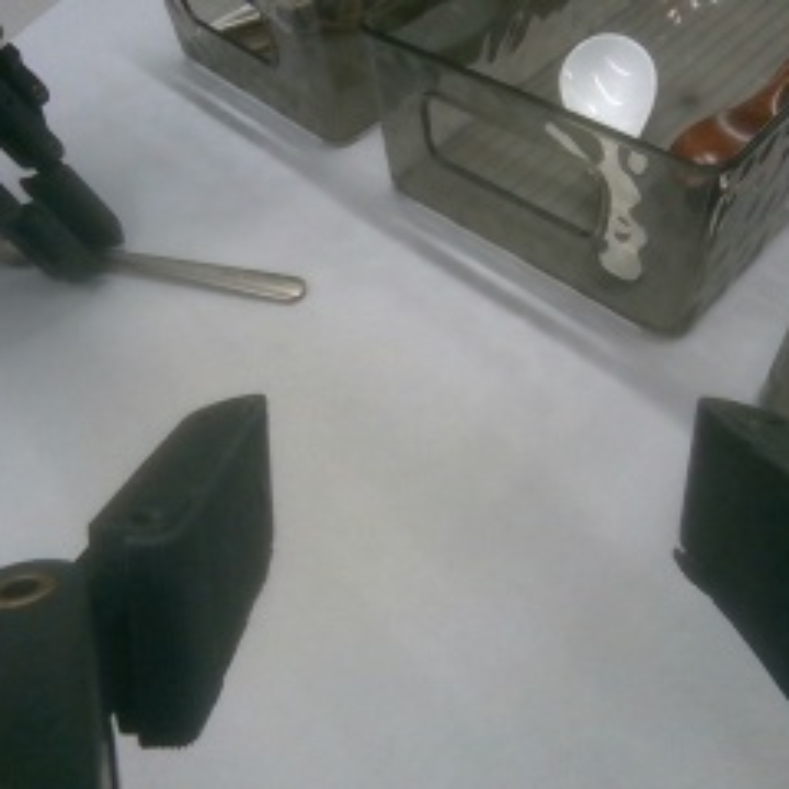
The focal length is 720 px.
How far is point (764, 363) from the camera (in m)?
0.248
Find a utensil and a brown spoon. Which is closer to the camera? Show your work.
Utensil: pixel (609, 67), depth ≈ 32.2 cm
Brown spoon: pixel (718, 139), depth ≈ 28.8 cm
Depths: 28.8 < 32.2
Closer to the camera: brown spoon
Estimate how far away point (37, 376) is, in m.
0.289
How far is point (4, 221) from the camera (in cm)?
27.6
